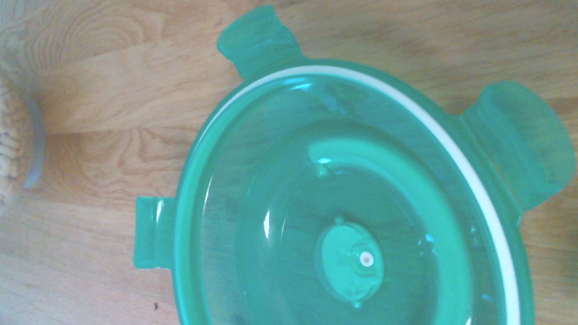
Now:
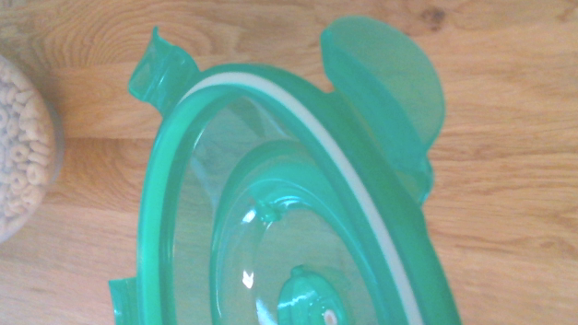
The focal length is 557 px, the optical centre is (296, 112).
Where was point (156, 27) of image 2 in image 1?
[105, 22]
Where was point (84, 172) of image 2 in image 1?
[56, 167]
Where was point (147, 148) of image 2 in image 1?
[97, 141]
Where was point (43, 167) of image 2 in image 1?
[11, 159]
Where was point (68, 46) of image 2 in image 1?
[49, 49]
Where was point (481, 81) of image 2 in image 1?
[355, 45]
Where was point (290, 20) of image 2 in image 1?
[202, 2]
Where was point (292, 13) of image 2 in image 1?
out of view
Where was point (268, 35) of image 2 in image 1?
[186, 19]
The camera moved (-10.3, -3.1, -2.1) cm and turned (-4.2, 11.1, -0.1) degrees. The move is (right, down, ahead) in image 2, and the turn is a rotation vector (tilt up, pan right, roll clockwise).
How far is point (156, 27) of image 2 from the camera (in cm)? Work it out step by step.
In image 1: (105, 22)
Lens distortion: small
Without the rotation = (105, 22) rotated by (4.2, -11.1, 0.1) degrees = (-30, -32)
Parallax in x = -30 - 156 = -186 px
Pixels from centre = -30 - 296 = -326 px
Depth = (focal length * move right - pixels from centre * move ahead) / parallax = (557 * (-10.3) - (-326) * (-2.1)) / (-186) = (-5737.1 - 684.6) / (-186) = -6421.7 / (-186) = 34.5 cm
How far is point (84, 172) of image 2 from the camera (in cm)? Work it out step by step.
In image 1: (56, 167)
Lens distortion: small
Without the rotation = (56, 167) rotated by (4.2, -11.1, 0.1) degrees = (-84, 129)
Parallax in x = -84 - 84 = -168 px
Pixels from centre = -84 - 296 = -380 px
Depth = (focal length * move right - pixels from centre * move ahead) / parallax = (557 * (-10.3) - (-380) * (-2.1)) / (-168) = (-5737.1 - 798) / (-168) = -6535.1 / (-168) = 38.9 cm
